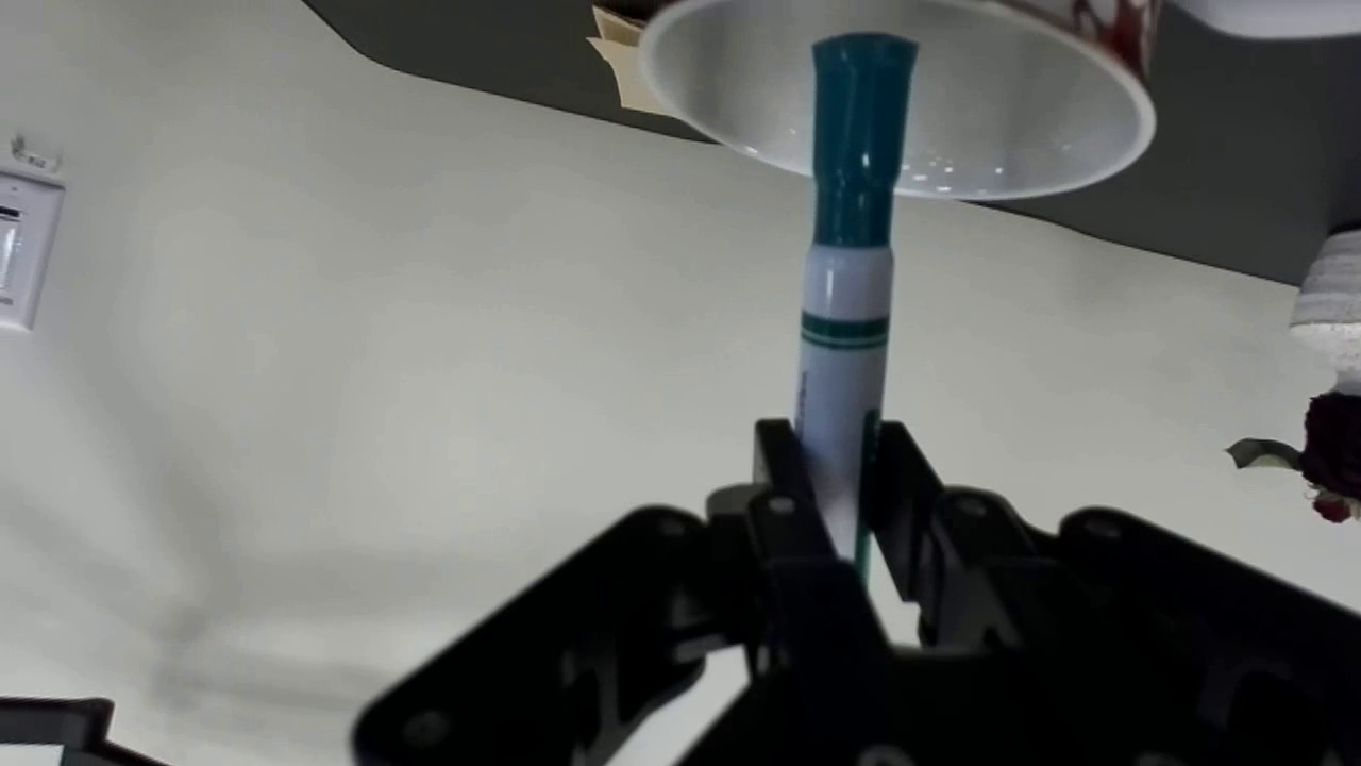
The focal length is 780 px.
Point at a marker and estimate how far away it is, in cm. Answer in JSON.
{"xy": [862, 62], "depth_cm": 13.0}
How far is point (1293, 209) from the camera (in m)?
0.380
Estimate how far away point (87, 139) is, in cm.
65.0
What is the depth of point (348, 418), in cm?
64.6
